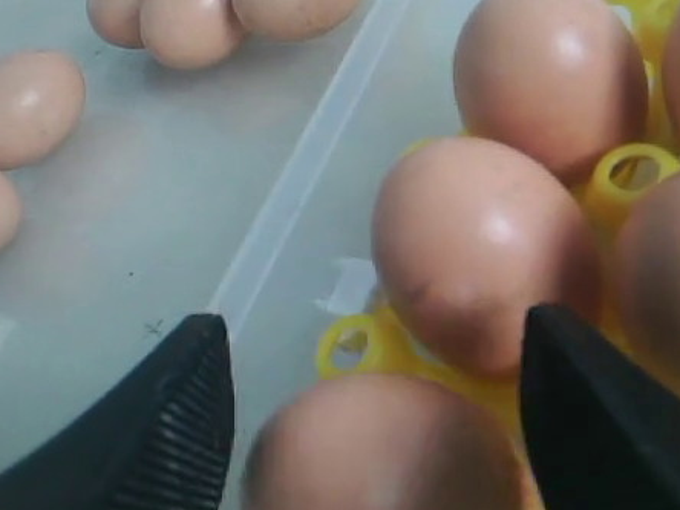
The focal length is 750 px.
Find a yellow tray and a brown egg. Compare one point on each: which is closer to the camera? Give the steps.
Yellow tray: pixel (372, 337), depth ≈ 15.3 cm
Brown egg: pixel (481, 238), depth ≈ 12.6 cm
Depths: 12.6 < 15.3
Closer to the camera: brown egg
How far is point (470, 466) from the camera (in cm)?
10.6
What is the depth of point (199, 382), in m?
0.100
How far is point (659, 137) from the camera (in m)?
0.161
